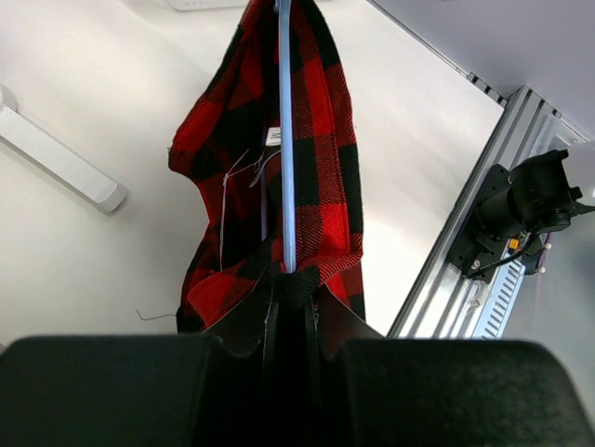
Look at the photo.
Next, the distance between point (518, 64) and point (530, 132).
[1] 13.0 centimeters
[2] 25.2 centimeters
1
Next, the distance between point (108, 181) and point (339, 327).
[1] 38.3 centimeters
[2] 20.2 centimeters
[3] 10.6 centimeters
[4] 5.6 centimeters
1
Next, the distance between point (430, 300) and point (522, 364).
[1] 33.7 centimeters
[2] 47.6 centimeters
[3] 67.3 centimeters
2
How far away from the viewer does point (530, 132) sit?
[1] 63.0 centimeters
[2] 37.9 centimeters
1
Which has more distance from the camera: point (430, 300) or point (246, 218)?
[1] point (430, 300)
[2] point (246, 218)
1
Depth-wise, point (518, 64) or point (339, 327): which comes first?
[1] point (339, 327)
[2] point (518, 64)
1
Say the depth of point (108, 181).
[1] 24.1 centimeters
[2] 63.4 centimeters
[3] 39.1 centimeters
3
